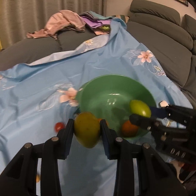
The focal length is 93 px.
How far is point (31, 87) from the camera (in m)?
0.362
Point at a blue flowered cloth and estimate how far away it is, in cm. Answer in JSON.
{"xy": [27, 93], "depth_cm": 33.4}
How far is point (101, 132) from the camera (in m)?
0.101
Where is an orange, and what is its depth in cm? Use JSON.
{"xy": [129, 128], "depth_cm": 20.5}
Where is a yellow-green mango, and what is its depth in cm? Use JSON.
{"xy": [87, 130], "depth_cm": 9.6}
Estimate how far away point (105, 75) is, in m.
0.276
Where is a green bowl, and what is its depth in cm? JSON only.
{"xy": [95, 84], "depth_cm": 27.4}
